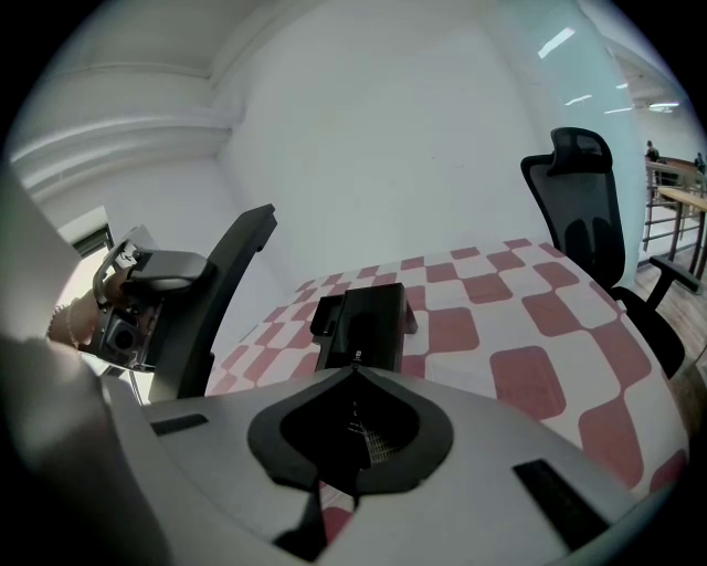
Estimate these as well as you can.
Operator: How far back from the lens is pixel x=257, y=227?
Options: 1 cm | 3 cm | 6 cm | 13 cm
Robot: 13 cm
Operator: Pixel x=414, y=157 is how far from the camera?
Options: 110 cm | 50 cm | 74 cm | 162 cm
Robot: 74 cm
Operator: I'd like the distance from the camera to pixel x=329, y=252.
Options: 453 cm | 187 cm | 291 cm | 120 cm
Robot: 120 cm
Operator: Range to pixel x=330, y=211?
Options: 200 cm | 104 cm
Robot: 104 cm
